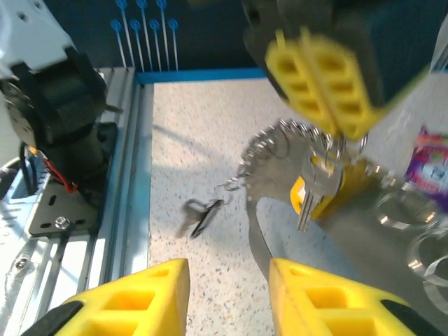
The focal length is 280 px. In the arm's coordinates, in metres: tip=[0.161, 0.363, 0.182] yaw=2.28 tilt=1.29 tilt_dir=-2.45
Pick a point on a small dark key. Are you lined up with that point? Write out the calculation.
Small dark key: at (201, 215)
Spot straight below the gripper: below the image
Offset right in the image ≈ -0.021 m
Offset up in the image ≈ 0.154 m
Image right, in the arm's axes = (cos(yaw), sin(yaw)) = (cos(2.28), sin(2.28)) = (-0.651, 0.759)
Image up, in the arm's axes = (-sin(yaw), cos(yaw)) = (-0.759, -0.651)
Move = offset right × image right + offset up × image up = -0.021 × (-0.651, 0.759) + 0.154 × (-0.759, -0.651) = (-0.103, -0.116) m
Target = tip + move = (0.161, 0.363) + (-0.103, -0.116) = (0.058, 0.247) m
Distance to move = √((-0.103)² + (-0.116)²) = 0.155 m
Lined up (within 0.02 m)? 0.155 ≥ 0.02, so no
